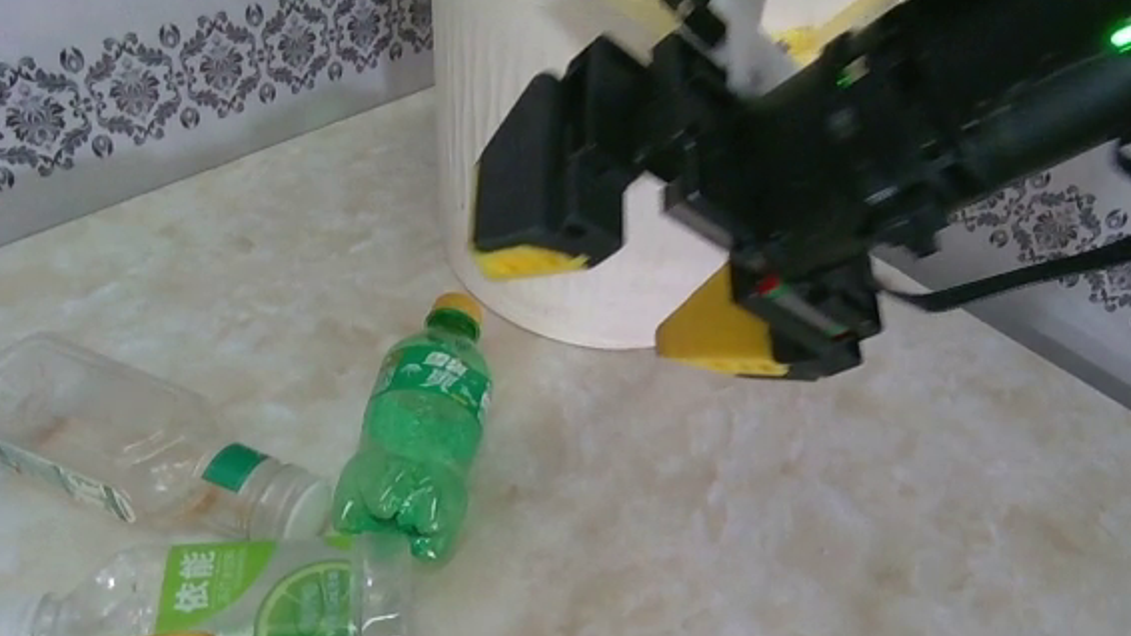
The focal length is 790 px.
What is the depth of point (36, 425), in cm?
37.1
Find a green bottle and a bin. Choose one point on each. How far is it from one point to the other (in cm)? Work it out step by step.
Green bottle: at (416, 437), depth ≈ 37.6 cm
Bin: at (512, 47), depth ≈ 37.3 cm
Difference in the image plane ≈ 19.1 cm
Depth difference = 37.6 - 37.3 = 0.3 cm
Total distance = √(difference in the image plane² + depth difference²) = √(19.1² + 0.3²) = 19.1 cm
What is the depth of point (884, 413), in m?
0.528
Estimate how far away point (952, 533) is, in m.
0.471
